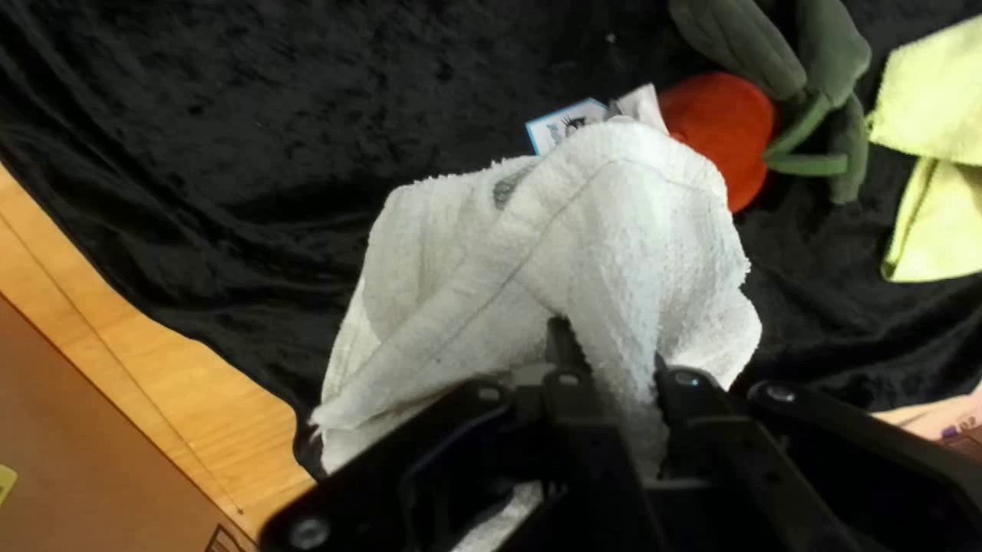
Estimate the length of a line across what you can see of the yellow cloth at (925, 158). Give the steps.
True size ≈ 14.5 cm
Edges: (925, 37), (925, 280)
Size in pixels = 280 - 37 = 243 px
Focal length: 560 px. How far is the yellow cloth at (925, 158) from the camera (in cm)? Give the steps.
Distance = focal length × true size / size in pixels = 560 × 14.5 / 243 = 33.4 cm
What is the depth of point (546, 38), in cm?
30.9
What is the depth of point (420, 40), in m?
0.305
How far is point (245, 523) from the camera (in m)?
0.396
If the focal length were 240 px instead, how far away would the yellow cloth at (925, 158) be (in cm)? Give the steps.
Distance = focal length × true size / size in pixels = 240 × 14.5 / 243 = 14.3 cm
